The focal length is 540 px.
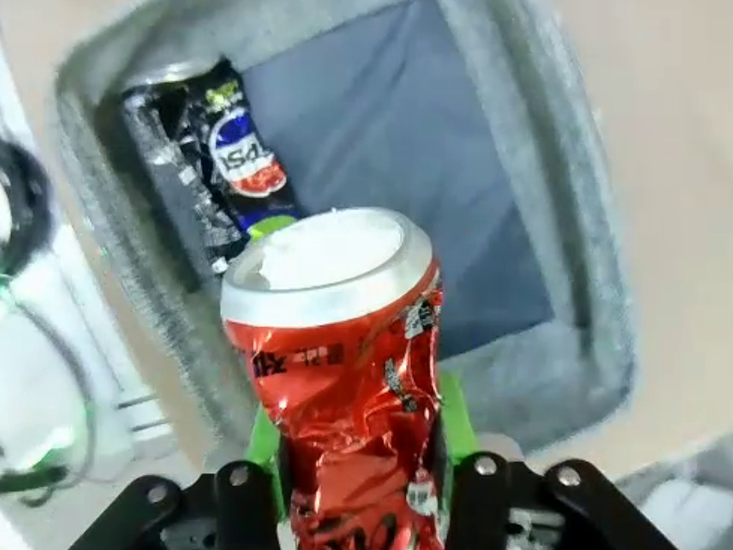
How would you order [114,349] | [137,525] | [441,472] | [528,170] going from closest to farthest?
[137,525] < [441,472] < [528,170] < [114,349]

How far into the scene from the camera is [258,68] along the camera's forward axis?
0.28m

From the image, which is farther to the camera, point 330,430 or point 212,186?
point 212,186

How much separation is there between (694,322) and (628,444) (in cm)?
10.3

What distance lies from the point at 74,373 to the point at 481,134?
0.44 metres

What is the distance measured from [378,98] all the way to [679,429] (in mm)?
325

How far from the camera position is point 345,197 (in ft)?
0.99

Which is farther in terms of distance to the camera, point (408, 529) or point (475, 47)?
point (475, 47)

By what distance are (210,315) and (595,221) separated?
21.6 cm

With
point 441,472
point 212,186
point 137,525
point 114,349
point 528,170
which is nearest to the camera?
point 137,525

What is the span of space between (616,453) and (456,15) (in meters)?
0.32

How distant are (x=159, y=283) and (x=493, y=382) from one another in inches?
7.93

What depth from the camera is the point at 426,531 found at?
124 millimetres

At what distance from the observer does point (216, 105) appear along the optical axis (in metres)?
0.26

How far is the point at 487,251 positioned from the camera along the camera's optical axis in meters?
0.31

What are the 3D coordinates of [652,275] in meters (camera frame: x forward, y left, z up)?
(0.321, -0.187, 0.000)

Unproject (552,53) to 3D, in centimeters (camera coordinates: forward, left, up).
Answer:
(20.9, -8.0, 9.4)

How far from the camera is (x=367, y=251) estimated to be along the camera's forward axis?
12.9 centimetres

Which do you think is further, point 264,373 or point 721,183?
point 721,183

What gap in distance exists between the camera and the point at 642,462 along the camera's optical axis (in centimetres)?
36.6

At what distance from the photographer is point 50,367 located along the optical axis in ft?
1.49

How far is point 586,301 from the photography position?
28.6 centimetres

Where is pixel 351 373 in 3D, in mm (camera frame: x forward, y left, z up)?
(120, 3, -22)
